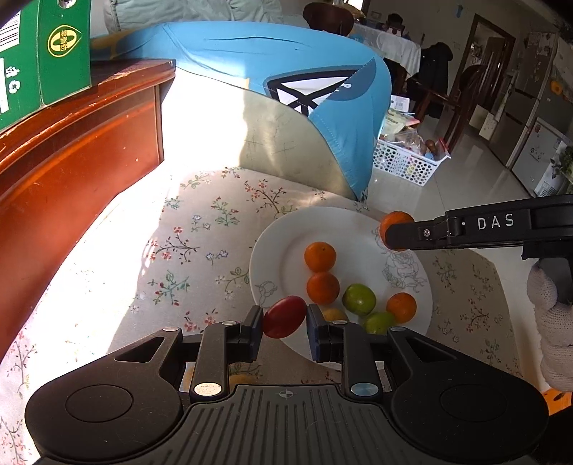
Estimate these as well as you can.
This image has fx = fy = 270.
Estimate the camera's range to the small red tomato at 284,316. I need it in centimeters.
14.5
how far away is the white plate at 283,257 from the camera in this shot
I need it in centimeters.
27.9
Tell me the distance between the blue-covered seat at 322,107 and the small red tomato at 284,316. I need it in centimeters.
25.9
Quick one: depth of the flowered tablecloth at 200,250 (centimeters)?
27.7
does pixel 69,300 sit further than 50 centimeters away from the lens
No
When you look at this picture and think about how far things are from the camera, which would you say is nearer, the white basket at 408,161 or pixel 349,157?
pixel 349,157
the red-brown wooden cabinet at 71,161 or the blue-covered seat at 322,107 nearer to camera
red-brown wooden cabinet
